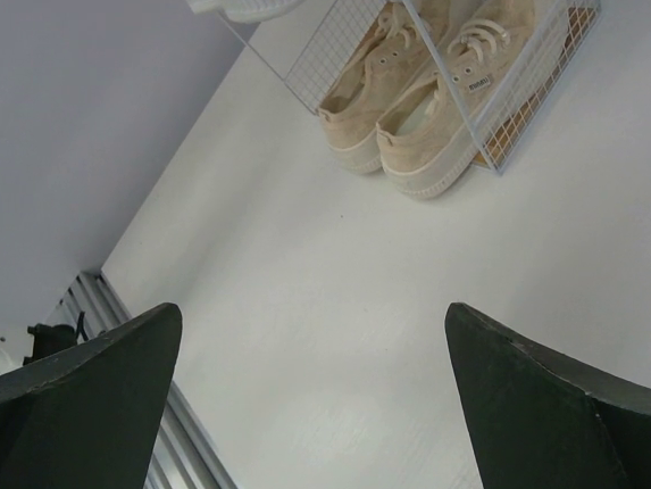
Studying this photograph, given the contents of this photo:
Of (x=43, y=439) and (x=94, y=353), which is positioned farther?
(x=94, y=353)

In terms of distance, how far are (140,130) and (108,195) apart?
0.465 ft

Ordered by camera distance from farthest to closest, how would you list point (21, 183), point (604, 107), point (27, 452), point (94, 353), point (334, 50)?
point (21, 183) → point (334, 50) → point (604, 107) → point (94, 353) → point (27, 452)

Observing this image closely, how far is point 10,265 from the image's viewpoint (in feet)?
2.66

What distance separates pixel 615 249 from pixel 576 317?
0.07 m

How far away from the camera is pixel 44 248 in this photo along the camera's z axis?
2.744 ft

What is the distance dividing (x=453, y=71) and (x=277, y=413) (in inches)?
15.60

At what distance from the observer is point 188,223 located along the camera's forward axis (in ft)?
2.43

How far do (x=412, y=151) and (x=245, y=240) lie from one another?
11.83 inches

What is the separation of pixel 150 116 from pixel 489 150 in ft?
2.21

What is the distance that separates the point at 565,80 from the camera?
44.8 centimetres

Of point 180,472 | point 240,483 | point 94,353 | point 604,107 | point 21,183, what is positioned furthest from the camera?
point 21,183

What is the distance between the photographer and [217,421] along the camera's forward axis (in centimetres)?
53.5

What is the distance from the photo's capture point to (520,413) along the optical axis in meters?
0.10

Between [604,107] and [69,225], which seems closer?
[604,107]

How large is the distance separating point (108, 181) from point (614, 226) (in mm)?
831

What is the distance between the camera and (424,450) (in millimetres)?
385

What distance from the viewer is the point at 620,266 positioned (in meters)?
0.36

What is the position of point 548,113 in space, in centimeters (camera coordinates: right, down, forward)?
(22.2, -13.1, 44.4)

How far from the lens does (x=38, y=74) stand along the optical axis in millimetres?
724

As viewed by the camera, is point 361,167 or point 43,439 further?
point 361,167

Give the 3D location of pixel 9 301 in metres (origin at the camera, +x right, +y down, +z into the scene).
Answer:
(-0.602, 0.109, 0.835)

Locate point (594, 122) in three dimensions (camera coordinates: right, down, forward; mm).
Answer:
(251, -114, 414)
